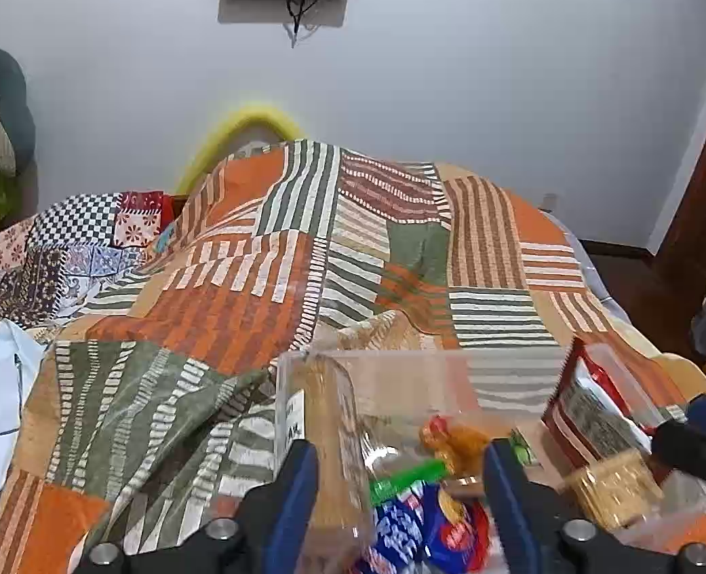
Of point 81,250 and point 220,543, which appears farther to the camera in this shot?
point 81,250

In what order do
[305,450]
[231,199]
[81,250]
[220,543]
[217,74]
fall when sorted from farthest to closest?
[217,74], [81,250], [231,199], [305,450], [220,543]

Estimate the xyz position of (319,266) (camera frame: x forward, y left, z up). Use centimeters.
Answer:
(49.1, 3.9, 2.5)

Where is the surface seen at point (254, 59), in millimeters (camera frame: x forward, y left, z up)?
(1228, 345, 769)

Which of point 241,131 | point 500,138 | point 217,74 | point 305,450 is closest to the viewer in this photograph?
point 305,450

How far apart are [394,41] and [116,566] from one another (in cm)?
151.6

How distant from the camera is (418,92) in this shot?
139.2cm

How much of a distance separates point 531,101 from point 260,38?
1.04 meters

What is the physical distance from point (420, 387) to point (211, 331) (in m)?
0.18

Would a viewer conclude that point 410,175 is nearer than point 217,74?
Yes

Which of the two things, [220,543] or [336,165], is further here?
[336,165]

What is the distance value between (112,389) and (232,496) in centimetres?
12.0

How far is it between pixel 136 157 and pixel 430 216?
1194 millimetres

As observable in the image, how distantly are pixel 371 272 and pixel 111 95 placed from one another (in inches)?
50.20

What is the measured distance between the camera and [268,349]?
13.50 inches

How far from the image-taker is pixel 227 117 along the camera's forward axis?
1.33m

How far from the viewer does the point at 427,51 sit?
1.30 metres

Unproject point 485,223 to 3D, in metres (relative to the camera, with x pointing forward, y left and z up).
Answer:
(0.665, -0.218, 0.109)

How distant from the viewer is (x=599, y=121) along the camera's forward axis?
1514 mm

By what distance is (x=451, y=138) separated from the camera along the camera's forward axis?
151.7cm

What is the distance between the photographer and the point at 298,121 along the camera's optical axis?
1.39 metres

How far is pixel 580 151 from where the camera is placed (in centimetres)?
160.4

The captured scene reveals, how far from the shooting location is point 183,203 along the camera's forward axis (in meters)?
0.85
